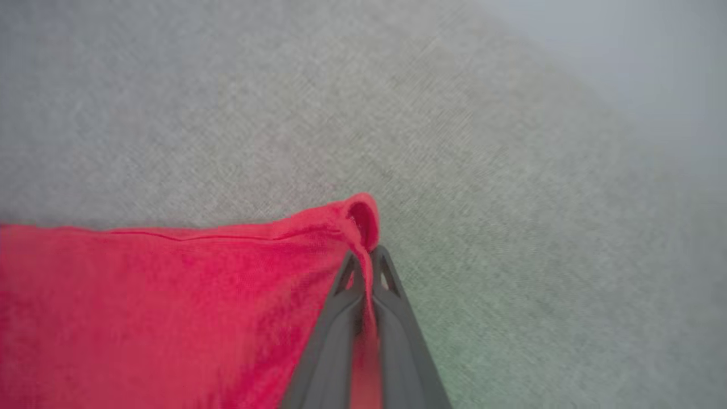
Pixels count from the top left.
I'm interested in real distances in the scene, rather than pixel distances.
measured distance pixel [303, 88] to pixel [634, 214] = 19.2 cm
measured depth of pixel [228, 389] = 10.6 cm
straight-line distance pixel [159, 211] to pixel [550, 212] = 19.2 cm
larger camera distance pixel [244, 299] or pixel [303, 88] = pixel [303, 88]
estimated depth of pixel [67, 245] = 11.4 cm
